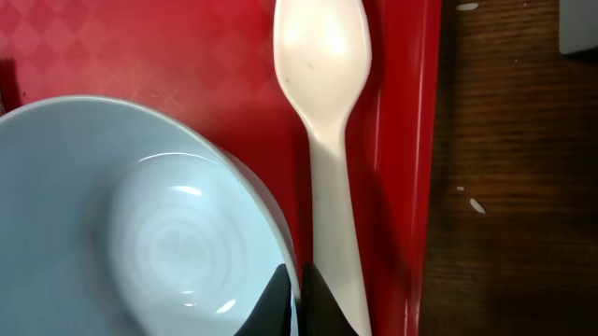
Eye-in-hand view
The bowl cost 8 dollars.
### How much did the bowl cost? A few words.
8 dollars

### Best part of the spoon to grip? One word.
Handle

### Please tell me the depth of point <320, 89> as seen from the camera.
Approximately 10.1 cm.

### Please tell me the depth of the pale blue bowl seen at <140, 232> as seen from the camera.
Approximately 12.8 cm.

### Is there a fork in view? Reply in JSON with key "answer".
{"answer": "no"}

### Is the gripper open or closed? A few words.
Nearly closed

